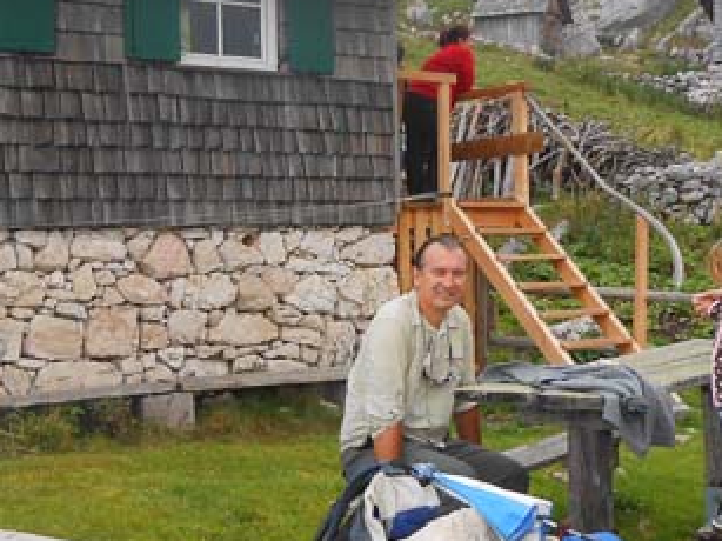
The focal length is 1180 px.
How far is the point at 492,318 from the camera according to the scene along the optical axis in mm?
11663

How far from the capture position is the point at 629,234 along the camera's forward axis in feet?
52.9

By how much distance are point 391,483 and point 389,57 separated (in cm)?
683

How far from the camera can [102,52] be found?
9115 millimetres

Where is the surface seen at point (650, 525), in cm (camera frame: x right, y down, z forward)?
(161, 142, 658)

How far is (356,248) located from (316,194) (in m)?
0.62

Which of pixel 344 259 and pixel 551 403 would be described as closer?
pixel 551 403

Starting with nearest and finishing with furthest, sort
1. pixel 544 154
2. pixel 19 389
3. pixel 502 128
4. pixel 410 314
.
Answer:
pixel 410 314
pixel 19 389
pixel 502 128
pixel 544 154

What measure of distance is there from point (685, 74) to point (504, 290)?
33743mm

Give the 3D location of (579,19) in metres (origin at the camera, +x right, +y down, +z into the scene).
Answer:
(9.12, -10.45, 48.82)

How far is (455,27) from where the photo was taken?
35.6 feet

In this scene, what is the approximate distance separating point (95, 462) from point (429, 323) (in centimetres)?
393

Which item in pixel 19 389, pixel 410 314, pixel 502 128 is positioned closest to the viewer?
pixel 410 314

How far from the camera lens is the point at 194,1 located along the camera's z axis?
9637 millimetres

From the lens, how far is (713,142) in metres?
24.5

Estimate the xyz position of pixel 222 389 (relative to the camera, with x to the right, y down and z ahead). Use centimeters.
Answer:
(-114, 97, 968)

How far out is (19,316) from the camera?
882 centimetres

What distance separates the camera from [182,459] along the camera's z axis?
8.24 meters

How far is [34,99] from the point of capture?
28.8 ft

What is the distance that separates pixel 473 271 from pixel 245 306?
2.37 meters

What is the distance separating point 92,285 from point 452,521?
5677mm

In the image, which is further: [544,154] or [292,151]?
[544,154]

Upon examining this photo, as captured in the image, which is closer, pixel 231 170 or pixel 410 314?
pixel 410 314
